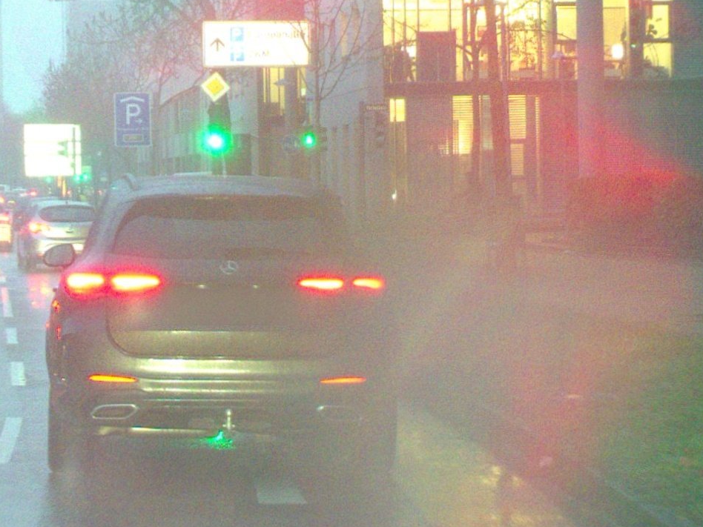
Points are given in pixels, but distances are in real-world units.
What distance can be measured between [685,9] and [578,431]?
206ft

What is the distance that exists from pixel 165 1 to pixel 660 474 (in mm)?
34644

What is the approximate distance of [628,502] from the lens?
40.1 ft

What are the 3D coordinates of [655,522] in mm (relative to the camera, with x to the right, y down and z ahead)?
(1342, 1135, 11299)

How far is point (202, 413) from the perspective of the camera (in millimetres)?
12452

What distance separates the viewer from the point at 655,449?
13413 mm

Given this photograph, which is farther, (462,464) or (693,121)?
(693,121)

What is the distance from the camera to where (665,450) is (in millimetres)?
13245

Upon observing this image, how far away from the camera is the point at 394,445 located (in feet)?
41.1

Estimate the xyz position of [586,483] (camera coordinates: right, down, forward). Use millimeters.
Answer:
(1204, 1119, 13080)

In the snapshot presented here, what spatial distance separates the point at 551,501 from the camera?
12.6m

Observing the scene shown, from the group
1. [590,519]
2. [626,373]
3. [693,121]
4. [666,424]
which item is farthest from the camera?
[693,121]

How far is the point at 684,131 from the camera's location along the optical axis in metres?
76.2

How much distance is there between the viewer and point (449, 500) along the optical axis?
1267 cm

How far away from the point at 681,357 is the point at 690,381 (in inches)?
101

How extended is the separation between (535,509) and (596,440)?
71.3 inches

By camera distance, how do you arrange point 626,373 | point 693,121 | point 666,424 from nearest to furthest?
point 666,424, point 626,373, point 693,121

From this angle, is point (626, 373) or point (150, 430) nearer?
point (150, 430)

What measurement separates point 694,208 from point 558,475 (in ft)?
114

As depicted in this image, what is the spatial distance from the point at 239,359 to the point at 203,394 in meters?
0.24

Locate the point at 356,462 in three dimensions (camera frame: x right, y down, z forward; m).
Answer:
(0.02, 0.98, 12.56)

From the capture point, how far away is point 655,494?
12.1 meters

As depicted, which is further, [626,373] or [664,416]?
[626,373]
